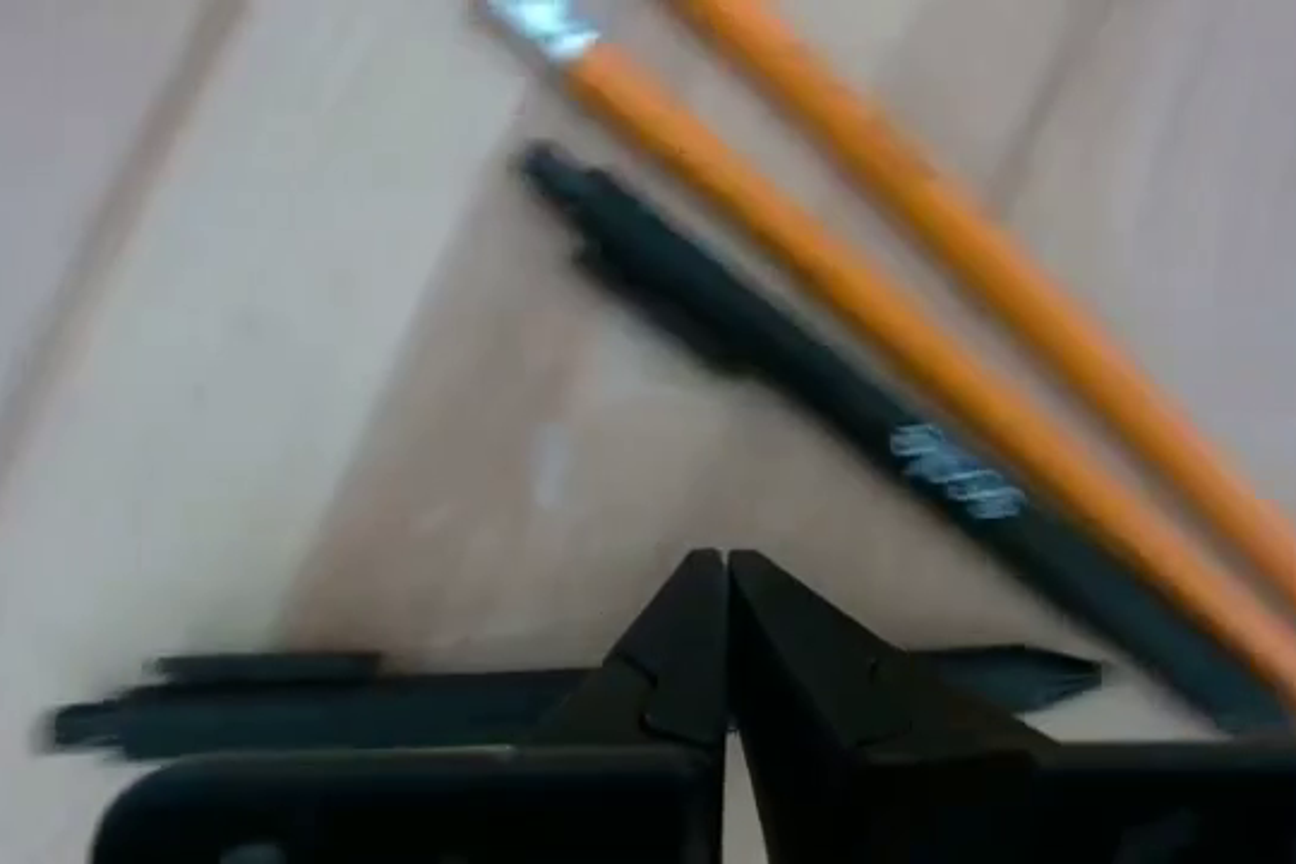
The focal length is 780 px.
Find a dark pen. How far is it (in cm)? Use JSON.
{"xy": [637, 253], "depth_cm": 10.8}
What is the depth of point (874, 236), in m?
0.116
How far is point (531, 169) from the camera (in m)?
0.112
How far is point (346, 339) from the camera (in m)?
0.111
